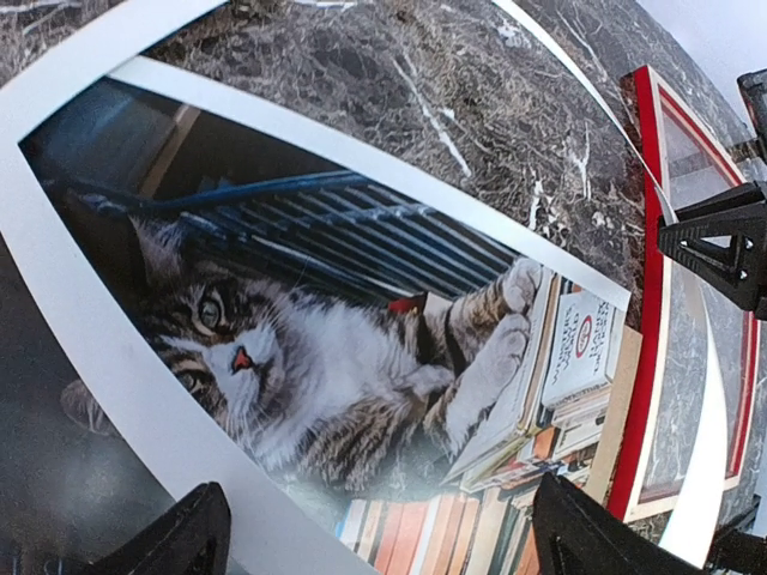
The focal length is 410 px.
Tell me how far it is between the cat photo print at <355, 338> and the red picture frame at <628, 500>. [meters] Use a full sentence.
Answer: The Euclidean distance from the cat photo print at <355, 338> to the red picture frame at <628, 500> measures 0.258 m.
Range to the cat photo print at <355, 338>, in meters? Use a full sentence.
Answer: From the lens, the cat photo print at <355, 338> is about 0.194 m away.
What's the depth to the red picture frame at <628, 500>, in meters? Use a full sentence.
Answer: Along the camera's viewing axis, the red picture frame at <628, 500> is 0.249 m out.
